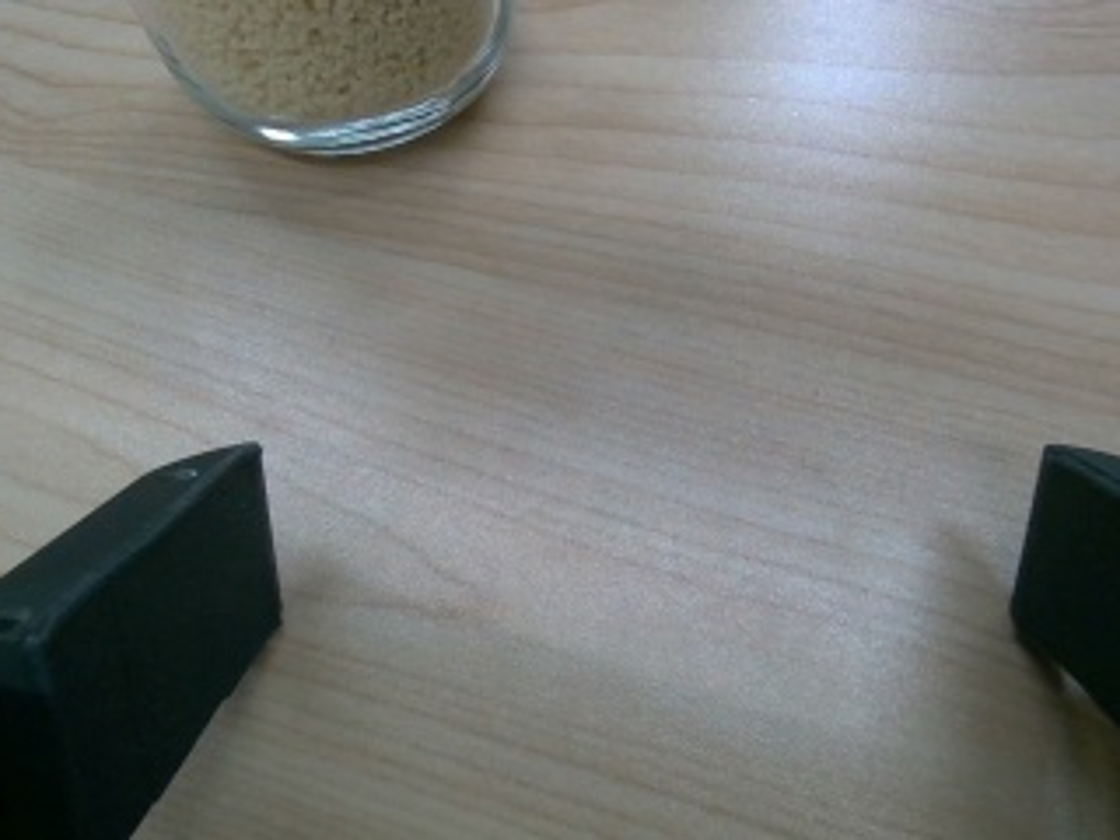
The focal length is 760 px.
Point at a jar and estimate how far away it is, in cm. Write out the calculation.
Position in the image: (330, 78)
Endpoints: (180, 77), (488, 77)
Size in pixels = 488 − 180 = 308 px
Physical size ≈ 4.7 cm
Depth = focal length × physical size ÷ size in pixels = 760 × 4.7 ÷ 308 = 11.6 cm
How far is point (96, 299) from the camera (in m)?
0.118
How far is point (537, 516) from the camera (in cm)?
10.2
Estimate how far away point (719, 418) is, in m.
0.108
